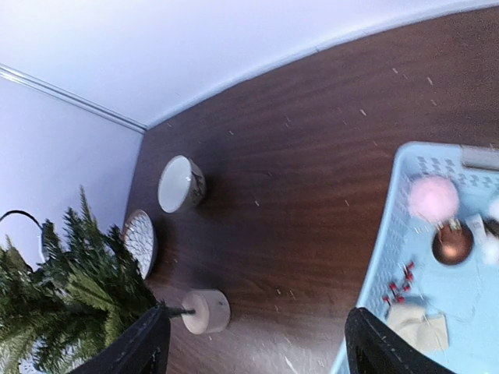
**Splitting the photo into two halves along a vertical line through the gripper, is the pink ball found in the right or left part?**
right

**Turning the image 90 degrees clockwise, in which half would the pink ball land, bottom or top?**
bottom

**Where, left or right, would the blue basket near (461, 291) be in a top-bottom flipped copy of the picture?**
right

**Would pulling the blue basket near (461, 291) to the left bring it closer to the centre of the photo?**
yes

